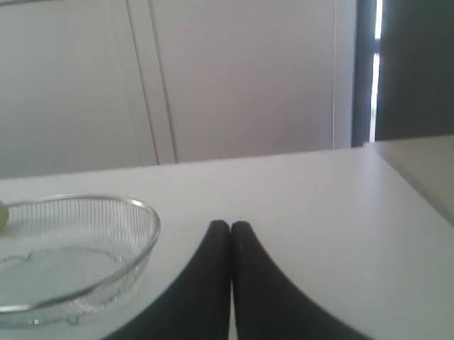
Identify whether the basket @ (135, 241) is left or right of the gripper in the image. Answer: Hmm, left.
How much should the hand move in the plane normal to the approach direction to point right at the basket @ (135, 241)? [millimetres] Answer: Move the gripper 116 mm left and 191 mm down.
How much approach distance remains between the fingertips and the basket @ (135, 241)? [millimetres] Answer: Approximately 289 mm.
